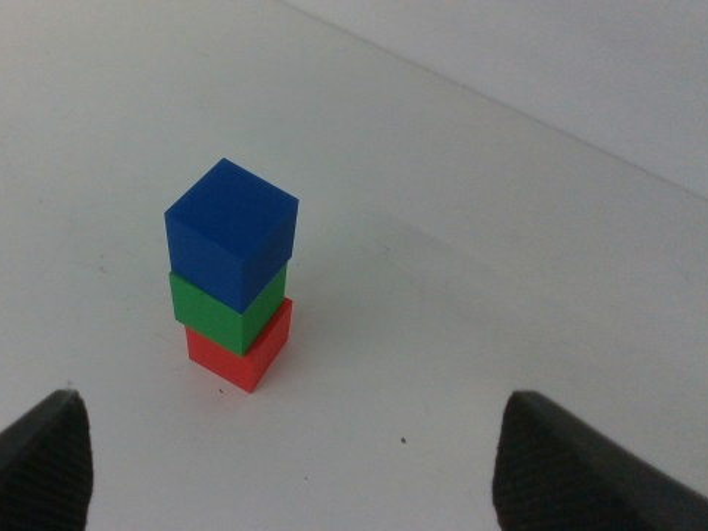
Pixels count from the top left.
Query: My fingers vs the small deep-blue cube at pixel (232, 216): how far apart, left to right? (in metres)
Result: 0.020 left
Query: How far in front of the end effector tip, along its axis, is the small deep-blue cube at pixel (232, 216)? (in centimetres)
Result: 22.4
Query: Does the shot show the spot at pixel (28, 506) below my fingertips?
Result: Yes.
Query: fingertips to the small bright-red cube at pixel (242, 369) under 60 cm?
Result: Yes.
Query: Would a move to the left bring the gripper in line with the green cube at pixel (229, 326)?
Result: Yes.
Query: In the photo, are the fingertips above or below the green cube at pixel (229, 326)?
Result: Below.
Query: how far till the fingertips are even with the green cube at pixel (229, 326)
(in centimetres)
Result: 24.5
